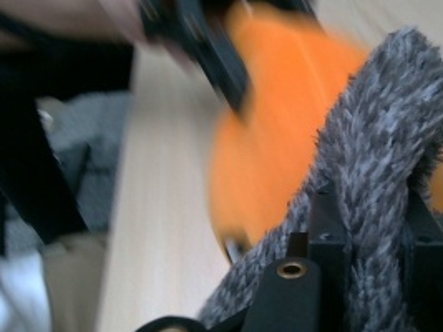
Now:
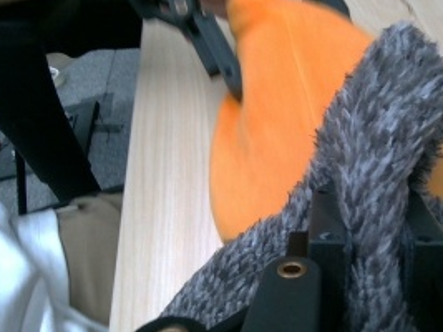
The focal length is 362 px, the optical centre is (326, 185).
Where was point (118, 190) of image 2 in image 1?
[106, 230]
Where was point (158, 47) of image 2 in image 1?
[150, 86]
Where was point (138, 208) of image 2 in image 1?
[127, 244]
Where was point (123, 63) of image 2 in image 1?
[114, 106]
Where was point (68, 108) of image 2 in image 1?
[58, 151]
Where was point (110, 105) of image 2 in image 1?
[101, 147]
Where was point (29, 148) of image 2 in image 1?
[16, 189]
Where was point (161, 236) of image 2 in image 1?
[150, 272]
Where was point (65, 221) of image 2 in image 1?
[50, 262]
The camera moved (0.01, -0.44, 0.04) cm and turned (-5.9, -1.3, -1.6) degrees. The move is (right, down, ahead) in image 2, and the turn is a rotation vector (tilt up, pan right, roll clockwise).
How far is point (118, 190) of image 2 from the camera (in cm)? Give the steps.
Match in image 1: (106, 230)
Lens distortion: small
Without the rotation = (106, 230) rotated by (5.9, 1.3, 1.6) degrees = (118, 186)
Disparity in y = 186 - 190 = -4 px, too small to triangulate
Estimated depth ≈ 46.1 cm
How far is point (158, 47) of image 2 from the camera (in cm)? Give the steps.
Match in image 1: (150, 86)
Lens distortion: small
Without the rotation = (150, 86) rotated by (5.9, 1.3, 1.6) degrees = (158, 41)
Disparity in y = 41 - 47 = -6 px, too small to triangulate
Estimated depth ≈ 34.5 cm
